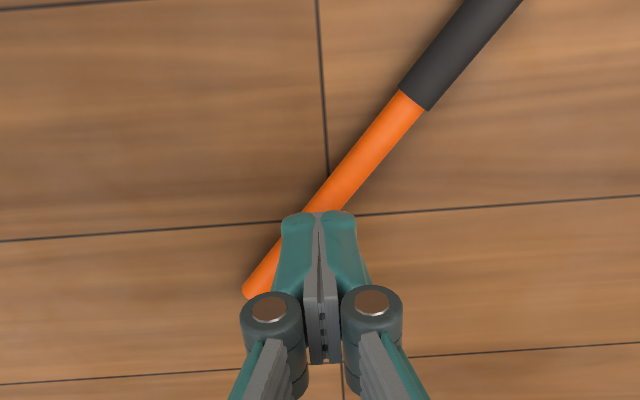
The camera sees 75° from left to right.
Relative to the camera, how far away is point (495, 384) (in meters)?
0.233

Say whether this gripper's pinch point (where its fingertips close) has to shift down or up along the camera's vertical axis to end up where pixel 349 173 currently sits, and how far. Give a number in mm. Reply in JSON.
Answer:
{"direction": "up", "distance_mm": 31}

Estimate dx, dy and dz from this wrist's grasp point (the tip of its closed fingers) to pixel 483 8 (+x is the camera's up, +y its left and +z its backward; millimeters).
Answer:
(81, -51, 5)

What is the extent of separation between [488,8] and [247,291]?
143 mm

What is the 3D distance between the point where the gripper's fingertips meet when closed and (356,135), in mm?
56

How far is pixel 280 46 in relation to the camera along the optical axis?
14.6 centimetres

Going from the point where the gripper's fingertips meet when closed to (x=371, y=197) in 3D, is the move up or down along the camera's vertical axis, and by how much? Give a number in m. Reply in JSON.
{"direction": "up", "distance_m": 0.022}

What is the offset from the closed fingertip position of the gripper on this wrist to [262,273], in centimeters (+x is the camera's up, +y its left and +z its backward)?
(-1.1, 2.5, -4.5)

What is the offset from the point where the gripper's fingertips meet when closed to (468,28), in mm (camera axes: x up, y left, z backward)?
(76, -47, 2)

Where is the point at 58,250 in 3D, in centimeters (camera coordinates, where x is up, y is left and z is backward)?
(-2.3, 11.7, -18.5)

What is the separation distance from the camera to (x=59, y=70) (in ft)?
0.487

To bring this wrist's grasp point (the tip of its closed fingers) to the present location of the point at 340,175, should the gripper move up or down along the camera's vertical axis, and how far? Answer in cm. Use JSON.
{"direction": "up", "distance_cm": 3.0}

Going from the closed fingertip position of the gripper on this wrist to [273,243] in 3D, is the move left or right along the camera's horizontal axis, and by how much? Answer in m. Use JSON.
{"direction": "left", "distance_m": 0.021}

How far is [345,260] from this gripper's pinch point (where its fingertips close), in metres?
0.022

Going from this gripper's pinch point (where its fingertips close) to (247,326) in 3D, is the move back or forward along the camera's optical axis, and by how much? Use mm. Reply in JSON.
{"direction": "back", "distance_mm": 40}

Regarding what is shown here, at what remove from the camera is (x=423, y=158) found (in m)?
0.167

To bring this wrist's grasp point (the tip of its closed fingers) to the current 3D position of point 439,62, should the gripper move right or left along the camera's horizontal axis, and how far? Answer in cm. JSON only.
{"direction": "right", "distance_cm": 3.9}

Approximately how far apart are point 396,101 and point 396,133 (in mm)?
11

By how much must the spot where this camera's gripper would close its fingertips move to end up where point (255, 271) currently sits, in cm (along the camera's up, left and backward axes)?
(-1.1, 2.9, -4.9)
